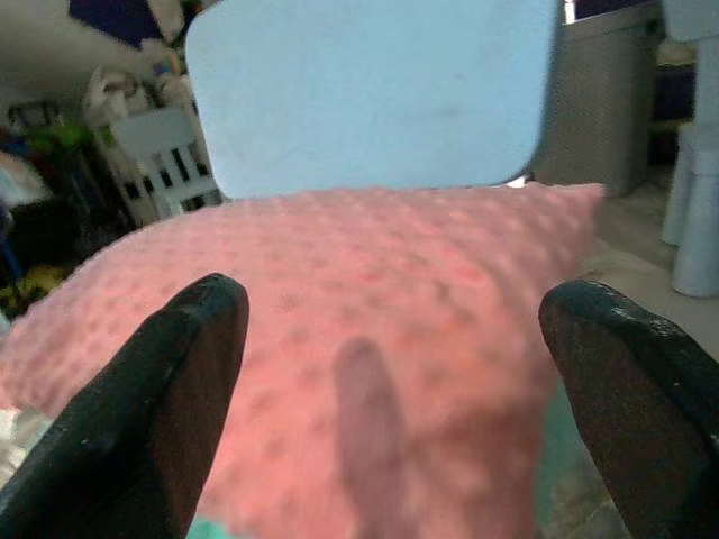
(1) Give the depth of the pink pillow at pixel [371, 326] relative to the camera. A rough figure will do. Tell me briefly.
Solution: In camera coordinates, the pink pillow at pixel [371, 326] has a depth of 7 in.
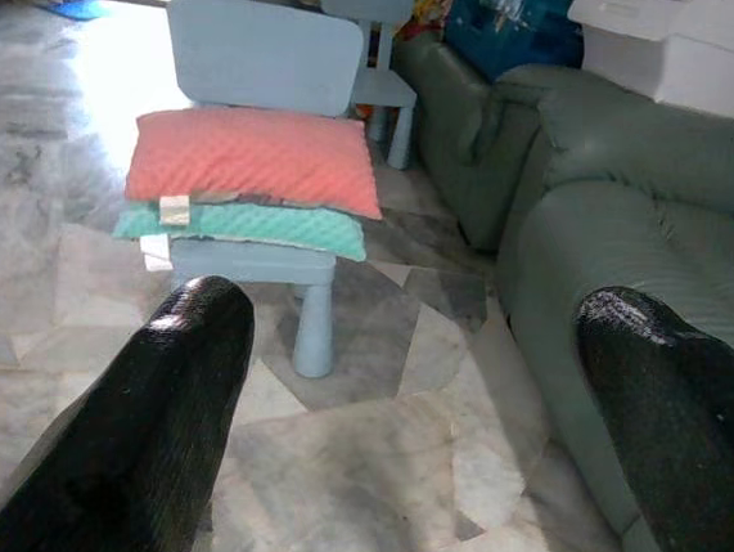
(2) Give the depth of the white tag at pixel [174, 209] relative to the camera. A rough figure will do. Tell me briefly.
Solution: In camera coordinates, the white tag at pixel [174, 209] has a depth of 35 in.
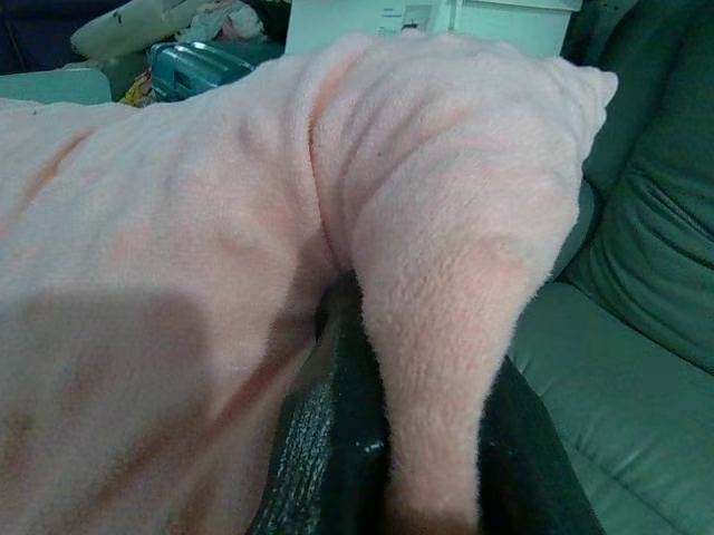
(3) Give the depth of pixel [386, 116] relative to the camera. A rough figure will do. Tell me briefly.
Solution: In camera coordinates, pixel [386, 116] has a depth of 4 in.
